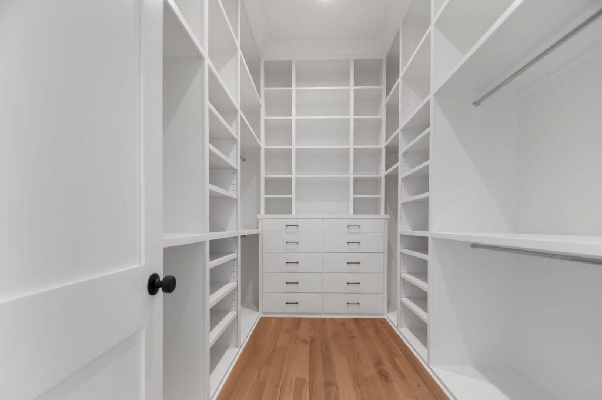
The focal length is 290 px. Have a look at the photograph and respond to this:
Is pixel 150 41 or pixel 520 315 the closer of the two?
pixel 150 41

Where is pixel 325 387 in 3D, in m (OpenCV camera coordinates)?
(0.13, 0.99, 1.55)

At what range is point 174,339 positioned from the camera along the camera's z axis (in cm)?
136

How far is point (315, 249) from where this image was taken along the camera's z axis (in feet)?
9.04

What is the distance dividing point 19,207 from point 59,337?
0.20 metres

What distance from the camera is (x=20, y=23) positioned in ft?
1.31

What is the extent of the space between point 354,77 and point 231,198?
2171mm

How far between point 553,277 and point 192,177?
70.1 inches

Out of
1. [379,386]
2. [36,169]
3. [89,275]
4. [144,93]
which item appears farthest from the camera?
[379,386]

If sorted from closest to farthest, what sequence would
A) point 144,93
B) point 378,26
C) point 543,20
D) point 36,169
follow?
point 36,169 → point 144,93 → point 543,20 → point 378,26

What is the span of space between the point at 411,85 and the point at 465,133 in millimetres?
902

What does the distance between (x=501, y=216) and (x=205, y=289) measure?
5.40 feet

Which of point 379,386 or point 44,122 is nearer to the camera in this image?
point 44,122

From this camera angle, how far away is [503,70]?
57.7 inches

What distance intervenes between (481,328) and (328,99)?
2.48 metres

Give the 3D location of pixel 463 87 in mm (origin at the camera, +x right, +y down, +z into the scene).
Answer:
(919, -633, 1656)

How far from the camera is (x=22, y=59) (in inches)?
15.7

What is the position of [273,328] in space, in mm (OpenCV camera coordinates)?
(-227, 1068, 2436)

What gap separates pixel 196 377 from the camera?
4.40 feet

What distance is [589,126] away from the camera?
1.24 m

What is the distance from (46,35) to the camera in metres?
0.44

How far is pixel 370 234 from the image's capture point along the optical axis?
2754 mm
